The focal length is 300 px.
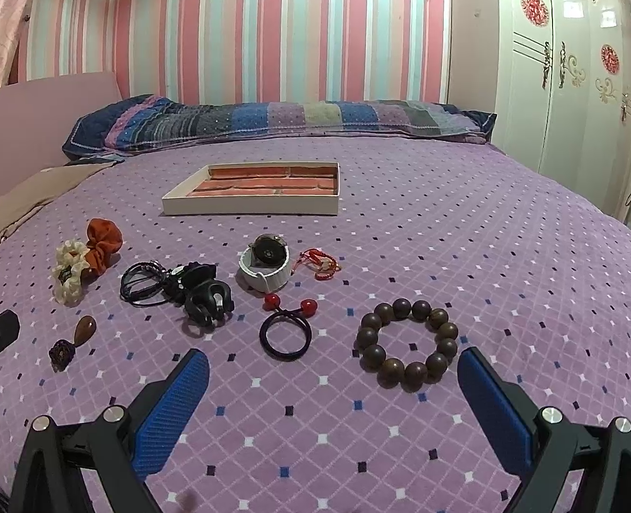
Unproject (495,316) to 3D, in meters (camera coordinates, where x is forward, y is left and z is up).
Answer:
(0.278, -0.193, -0.064)

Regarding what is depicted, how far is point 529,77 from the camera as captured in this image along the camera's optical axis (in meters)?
1.115

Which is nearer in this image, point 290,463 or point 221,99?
point 290,463

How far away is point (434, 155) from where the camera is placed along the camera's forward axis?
0.985m

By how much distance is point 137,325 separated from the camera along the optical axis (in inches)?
10.79

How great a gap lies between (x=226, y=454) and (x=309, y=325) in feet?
0.468

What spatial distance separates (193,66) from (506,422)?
7.130 feet

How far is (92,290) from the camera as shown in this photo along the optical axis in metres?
0.316

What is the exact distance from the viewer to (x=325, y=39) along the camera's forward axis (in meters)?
1.551

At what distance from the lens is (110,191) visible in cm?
70.7

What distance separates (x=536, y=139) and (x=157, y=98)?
231.8 cm

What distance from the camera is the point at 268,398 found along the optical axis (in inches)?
8.53

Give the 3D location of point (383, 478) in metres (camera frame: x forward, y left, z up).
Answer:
(0.164, -0.045, -0.154)

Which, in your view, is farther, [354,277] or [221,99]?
[221,99]

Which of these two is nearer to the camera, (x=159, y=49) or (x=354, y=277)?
(x=354, y=277)

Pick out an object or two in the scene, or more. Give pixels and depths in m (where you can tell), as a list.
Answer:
- white tray (253, 208): 0.513 m
- wooden bead bracelet (406, 342)
- white wardrobe (570, 79)

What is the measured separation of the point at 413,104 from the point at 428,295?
1576mm

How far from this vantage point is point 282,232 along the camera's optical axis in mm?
455
